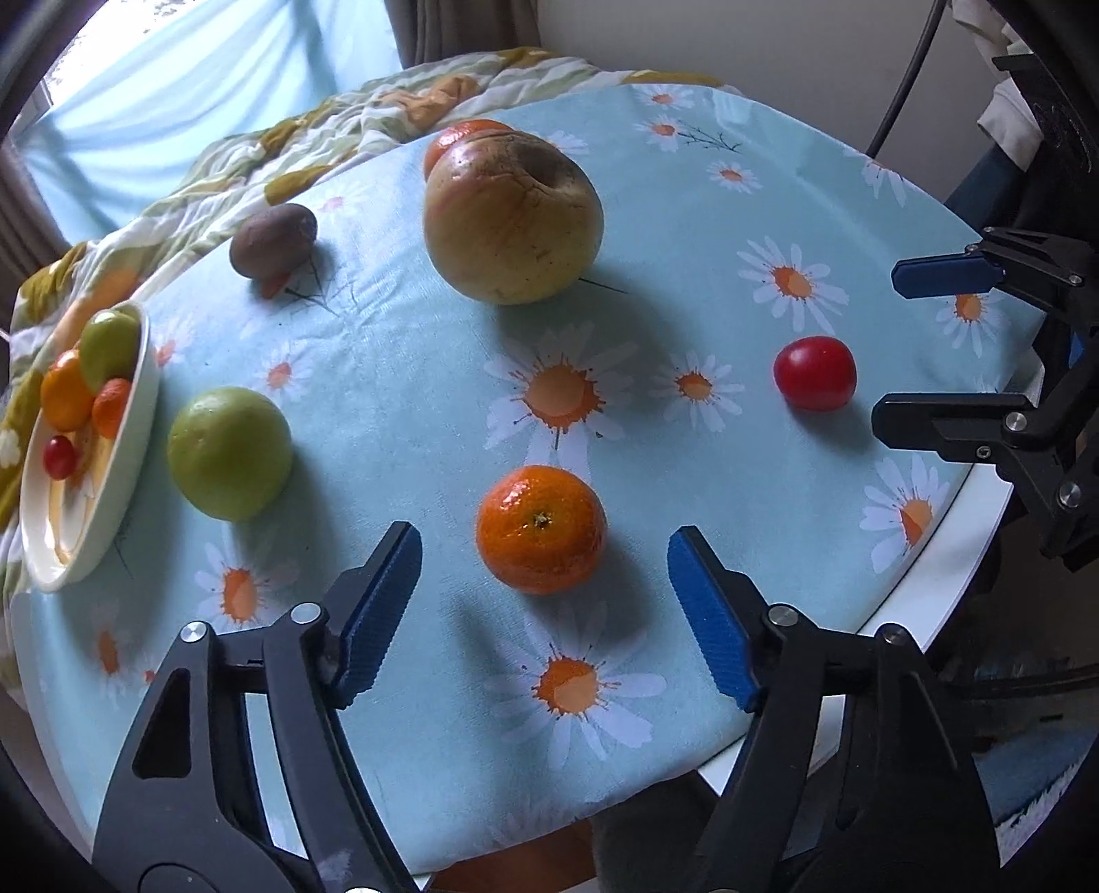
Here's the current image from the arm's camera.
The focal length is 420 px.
<question>Distance from camera: which is greater, the tomato at (814, 370) or the small orange mandarin at (540, 522)?</question>
<answer>The tomato is deeper.</answer>
<question>What is the Euclidean distance between the large yellow-brown apple at (513, 215) and the small orange mandarin at (540, 522)?</question>
<answer>I'd say 9.2 cm.</answer>
<question>How wide is the small orange mandarin at (540, 522) where the fingers would close on it?</question>
<answer>Around 3.4 cm, I'd say.</answer>
<question>In the actual world, the green fruit at (231, 448) is how far from the tomato at (814, 370)?</question>
<answer>Straight line: 20.3 cm.</answer>
